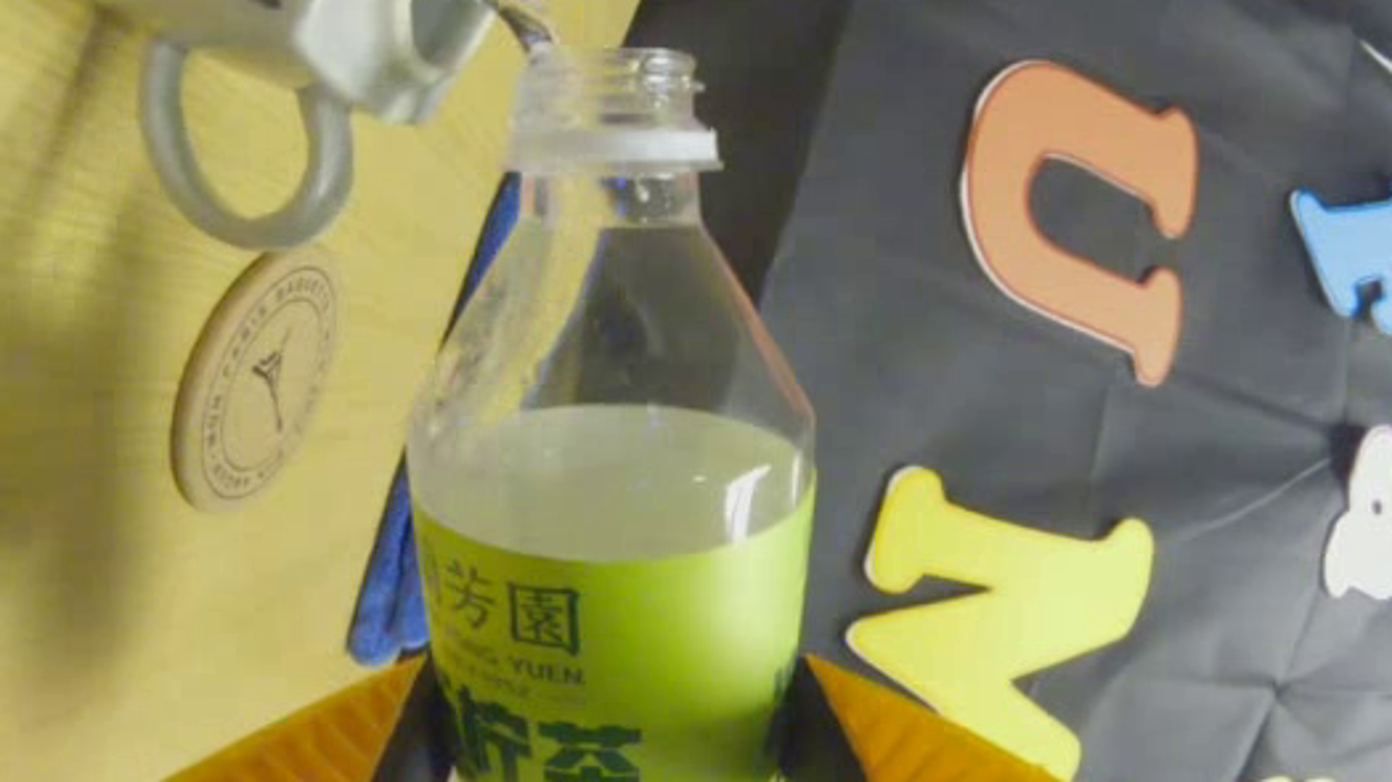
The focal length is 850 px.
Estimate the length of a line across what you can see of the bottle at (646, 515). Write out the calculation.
Real size ≈ 5.5 cm
Endpoints: (417, 515), (810, 515)
Size in the image = 810 − 417 = 393 px
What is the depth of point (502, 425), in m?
0.11
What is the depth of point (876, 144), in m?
0.79
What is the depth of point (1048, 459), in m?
0.71
